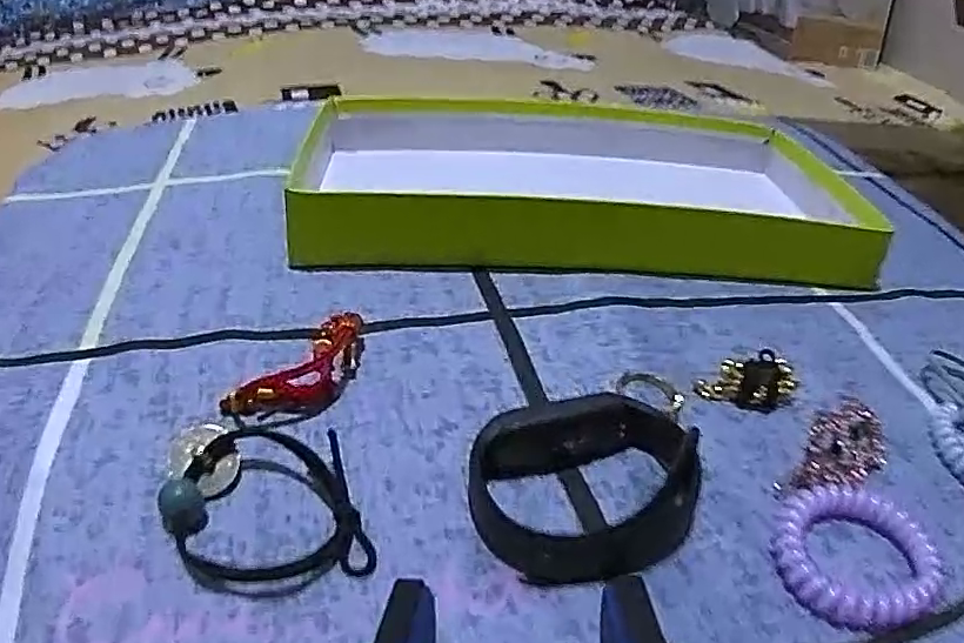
**To pass between the black wristband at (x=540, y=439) and the teal bead at (x=181, y=503) without going around either, which side of the black wristband should the fingers skim past, left or right?**
left

**To help a person at the camera spot the teal bead at (x=181, y=503), should I tell them it's left or right of the black wristband?**
left

**With x growing to the right, is centre_x minus the green box at (x=710, y=211)'s x less than zero?**
yes

